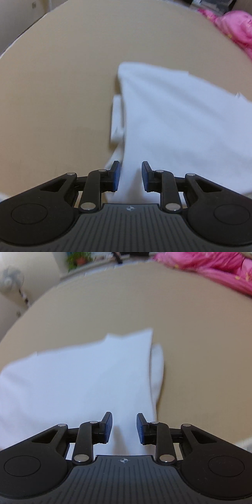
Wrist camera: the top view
Determine whether the tan table near (48,87) or the surface at (219,32) is closer to the camera.
[a] the tan table near (48,87)
[b] the surface at (219,32)
=> a
Which one's further back, the surface at (37,82) or the surface at (240,69)?
[a] the surface at (240,69)
[b] the surface at (37,82)
=> a
camera distance: the surface at (140,19) less than the surface at (115,92)?
[a] Yes
[b] No
=> b
Tell me the distance from the viewpoint to the surface at (40,151).
[a] 17 inches
[b] 8 inches
=> b
